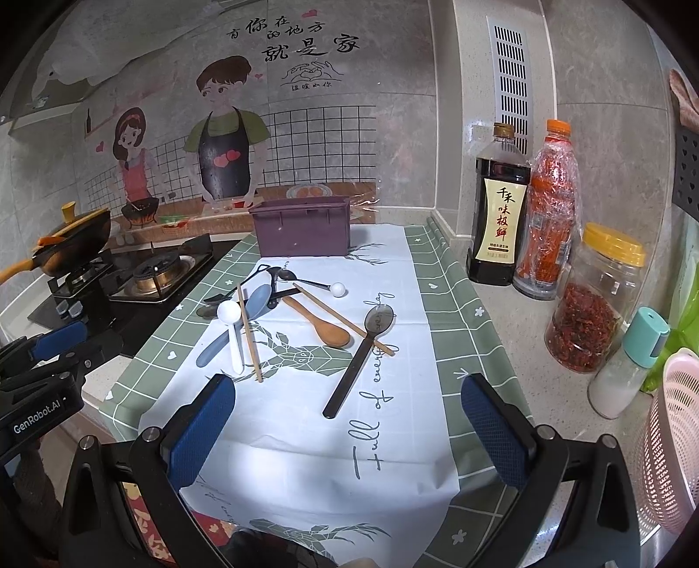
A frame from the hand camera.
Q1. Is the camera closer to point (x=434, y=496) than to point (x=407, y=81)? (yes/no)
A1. yes

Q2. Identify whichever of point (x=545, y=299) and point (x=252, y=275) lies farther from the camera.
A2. point (x=252, y=275)

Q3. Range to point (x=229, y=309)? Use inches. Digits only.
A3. 13.8

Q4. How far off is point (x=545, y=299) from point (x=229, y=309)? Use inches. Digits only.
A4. 19.6

